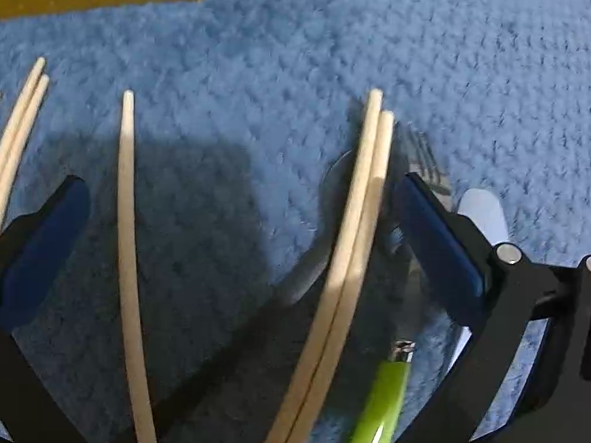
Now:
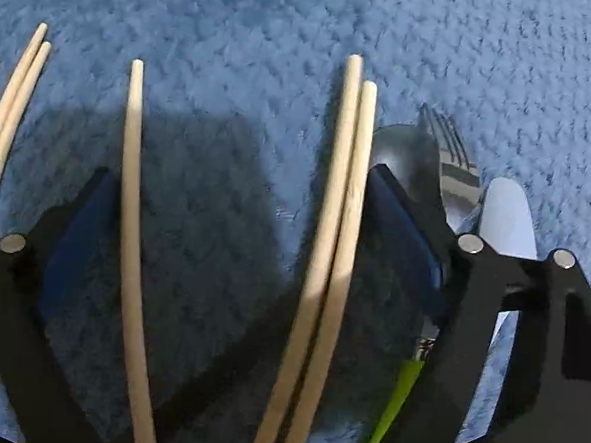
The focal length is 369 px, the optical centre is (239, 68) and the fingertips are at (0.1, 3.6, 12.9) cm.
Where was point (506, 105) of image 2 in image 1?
[481, 119]
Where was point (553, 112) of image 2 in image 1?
[530, 122]
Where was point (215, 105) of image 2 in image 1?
[200, 131]
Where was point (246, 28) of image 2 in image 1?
[228, 58]
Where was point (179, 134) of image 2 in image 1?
[168, 158]
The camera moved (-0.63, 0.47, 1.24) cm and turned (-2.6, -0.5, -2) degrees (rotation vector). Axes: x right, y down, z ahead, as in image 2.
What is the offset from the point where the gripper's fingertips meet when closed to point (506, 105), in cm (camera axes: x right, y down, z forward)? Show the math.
Same point in image 1: (481, 119)
Lens distortion: too large to triangulate
Depth by eye ~ 14.1 cm
Right of the camera ~ 12.7 cm
Down from the camera ~ 1.8 cm
Offset = (right, down, depth) - fingertips = (12.7, 1.8, 14.1) - (0.1, 3.6, 12.9) = (12.6, -1.8, 1.2) cm
Between the fingers? no
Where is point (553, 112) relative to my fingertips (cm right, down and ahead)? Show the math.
Same point in image 1: (530, 122)
Lens distortion: too large to triangulate
Depth by eye ~ 13.8 cm
Right of the camera ~ 16.3 cm
Down from the camera ~ 2.3 cm
Offset = (right, down, depth) - fingertips = (16.3, 2.3, 13.8) - (0.1, 3.6, 12.9) = (16.2, -1.3, 0.9) cm
Between the fingers? no
